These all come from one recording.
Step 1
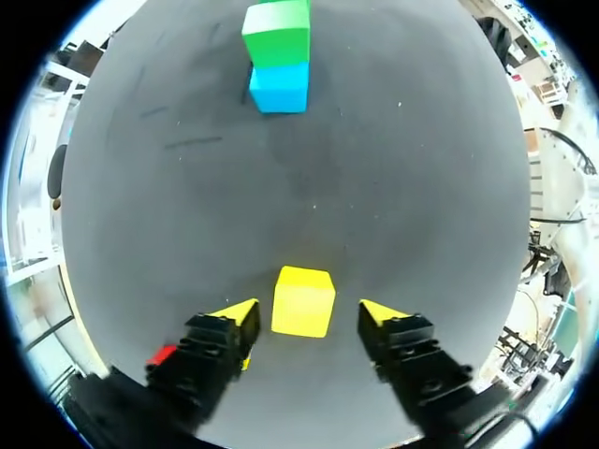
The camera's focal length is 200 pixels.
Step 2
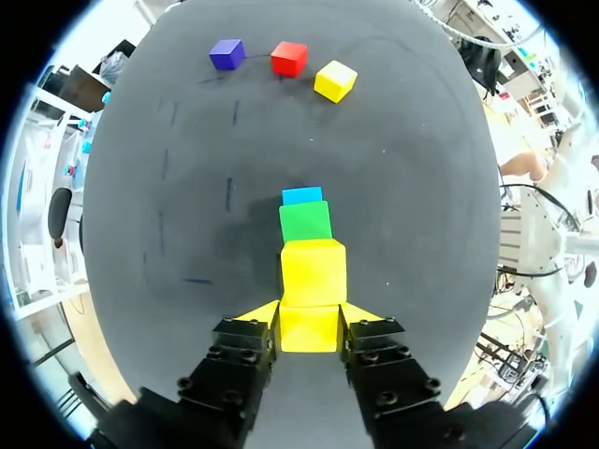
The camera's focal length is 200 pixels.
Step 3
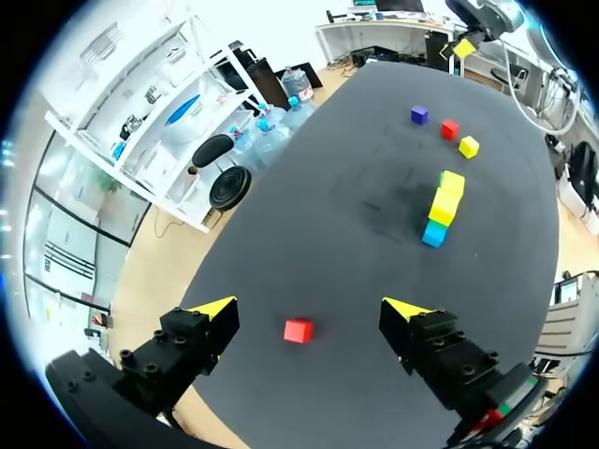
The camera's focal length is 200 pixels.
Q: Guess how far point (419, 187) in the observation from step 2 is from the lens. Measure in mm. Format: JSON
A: {"result_mm": 186}
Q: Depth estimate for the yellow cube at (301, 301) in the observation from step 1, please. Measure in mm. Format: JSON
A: {"result_mm": 94}
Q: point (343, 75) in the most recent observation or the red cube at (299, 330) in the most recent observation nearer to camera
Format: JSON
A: {"result": "red cube at (299, 330) in the most recent observation"}
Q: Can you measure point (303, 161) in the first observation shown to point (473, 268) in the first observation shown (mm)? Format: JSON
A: {"result_mm": 170}
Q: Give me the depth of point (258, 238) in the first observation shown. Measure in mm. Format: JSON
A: {"result_mm": 121}
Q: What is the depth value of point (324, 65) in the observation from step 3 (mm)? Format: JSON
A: {"result_mm": 2123}
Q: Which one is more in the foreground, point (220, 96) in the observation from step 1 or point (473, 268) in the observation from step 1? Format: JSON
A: {"result": "point (220, 96) in the observation from step 1"}
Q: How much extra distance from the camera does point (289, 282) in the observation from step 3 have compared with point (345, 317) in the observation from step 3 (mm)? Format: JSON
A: {"result_mm": 53}
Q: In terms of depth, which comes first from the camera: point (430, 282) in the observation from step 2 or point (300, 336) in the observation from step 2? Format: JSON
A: {"result": "point (300, 336) in the observation from step 2"}
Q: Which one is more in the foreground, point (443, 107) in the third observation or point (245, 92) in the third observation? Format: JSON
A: {"result": "point (443, 107) in the third observation"}
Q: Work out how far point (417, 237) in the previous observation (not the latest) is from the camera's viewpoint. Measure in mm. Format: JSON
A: {"result_mm": 188}
